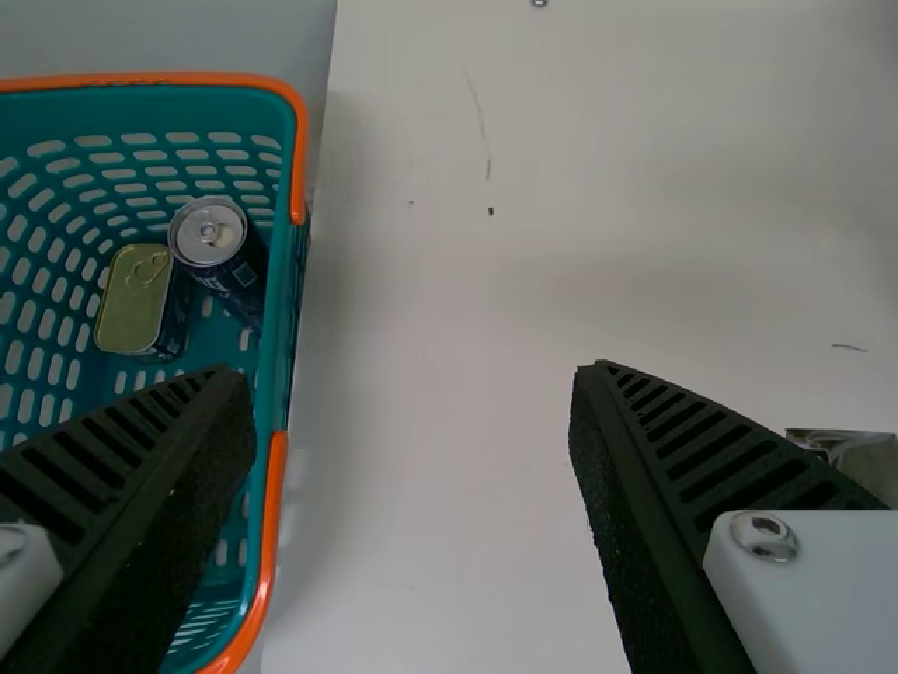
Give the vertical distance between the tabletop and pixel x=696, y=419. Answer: It's 0.251 m up.
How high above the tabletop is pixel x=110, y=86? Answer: It's 0.039 m up.
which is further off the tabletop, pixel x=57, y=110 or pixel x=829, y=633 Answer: It's pixel x=829, y=633.
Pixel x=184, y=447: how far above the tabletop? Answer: Its height is 0.253 m.
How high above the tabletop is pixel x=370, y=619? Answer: Its height is 0.000 m.
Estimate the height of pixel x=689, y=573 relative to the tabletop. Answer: It's 0.269 m up.
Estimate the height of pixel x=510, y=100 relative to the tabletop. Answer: It's 0.000 m up.
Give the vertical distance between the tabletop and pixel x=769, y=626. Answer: It's 0.280 m up.
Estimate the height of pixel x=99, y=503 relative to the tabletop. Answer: It's 0.263 m up.
